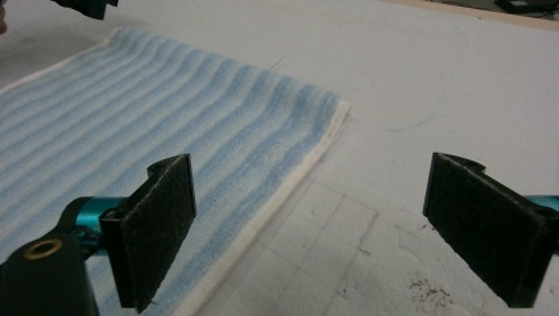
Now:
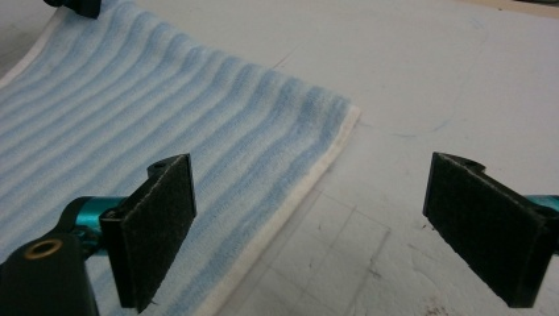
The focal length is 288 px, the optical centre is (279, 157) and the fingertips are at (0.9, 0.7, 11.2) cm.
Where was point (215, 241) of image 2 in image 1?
[215, 222]
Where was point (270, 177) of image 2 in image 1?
[267, 165]
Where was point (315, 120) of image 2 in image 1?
[308, 115]
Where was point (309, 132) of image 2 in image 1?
[302, 125]
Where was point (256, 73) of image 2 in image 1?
[253, 73]
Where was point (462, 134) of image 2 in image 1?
[444, 129]
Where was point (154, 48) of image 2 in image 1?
[156, 53]
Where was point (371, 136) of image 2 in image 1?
[360, 130]
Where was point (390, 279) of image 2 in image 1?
[378, 256]
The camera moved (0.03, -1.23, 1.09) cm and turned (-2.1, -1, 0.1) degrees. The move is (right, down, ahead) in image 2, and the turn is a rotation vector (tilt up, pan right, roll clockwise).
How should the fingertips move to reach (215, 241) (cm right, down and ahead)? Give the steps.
Same point in image 1: (215, 222)
Lens distortion: small
Corrected for the turn = (215, 222) rotated by (2.1, 1, -0.1) degrees = (221, 211)
Disparity in y = 211 - 241 = -30 px
Pixels from centre = 211 - 157 = 54 px
Depth = (focal length * move down - pixels from centre * move ahead) / disparity = (288 * (-1.23) - 54 * 1.09) / (-30) = (-354.24 - 58.86) / (-30) = -413.1 / (-30) = 13.8 cm
Right of the camera = (x - centre x) * depth / focal length = (215 - 279) * 13.8 / 288 = -3.1 cm
Down from the camera = (y - centre y) * depth / focal length = (241 - 157) * 13.8 / 288 = 4.0 cm
From the fingertips = (right, down, depth) - fingertips = (-3.1, 4.0, 13.8) - (0.9, 0.7, 11.2) = (-4.0, 3.3, 2.6) cm
If I closed now, would that point be between the fingertips? no
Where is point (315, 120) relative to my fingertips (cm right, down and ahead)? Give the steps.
Same point in image 1: (308, 115)
Lens distortion: small
Corrected for the turn = (308, 115) rotated by (2.1, 1, -0.1) degrees = (313, 104)
Disparity in y = 104 - 120 = -16 px
Pixels from centre = 104 - 157 = -53 px
Depth = (focal length * move down - pixels from centre * move ahead) / disparity = (288 * (-1.23) - (-53) * 1.09) / (-16) = (-354.24 - (-57.77)) / (-16) = -296.47 / (-16) = 18.5 cm
Right of the camera = (x - centre x) * depth / focal length = (315 - 279) * 18.5 / 288 = 2.3 cm
Down from the camera = (y - centre y) * depth / focal length = (120 - 157) * 18.5 / 288 = -2.4 cm
From the fingertips = (right, down, depth) - fingertips = (2.3, -2.4, 18.5) - (0.9, 0.7, 11.2) = (1.4, -3.1, 7.3) cm
If I closed now, would that point be between the fingertips? no
